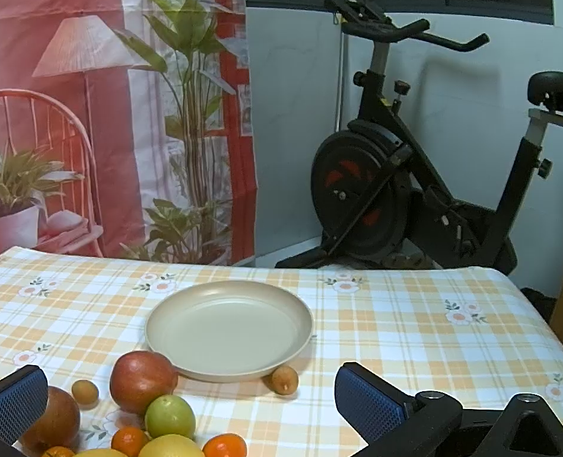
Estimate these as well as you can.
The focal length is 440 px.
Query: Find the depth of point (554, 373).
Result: ~44.3 centimetres
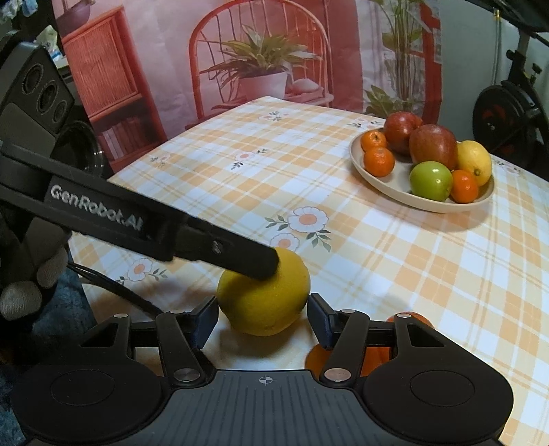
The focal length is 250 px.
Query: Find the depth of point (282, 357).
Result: ~16.0 centimetres
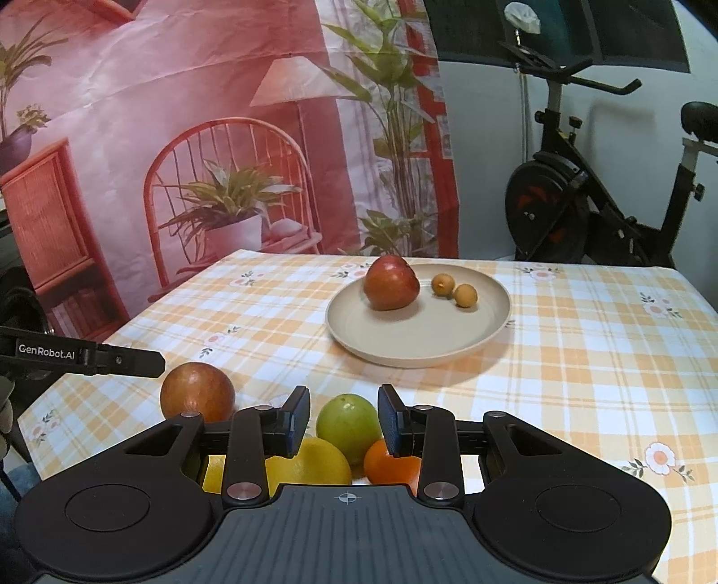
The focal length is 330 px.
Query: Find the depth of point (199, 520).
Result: ~4.6 centimetres
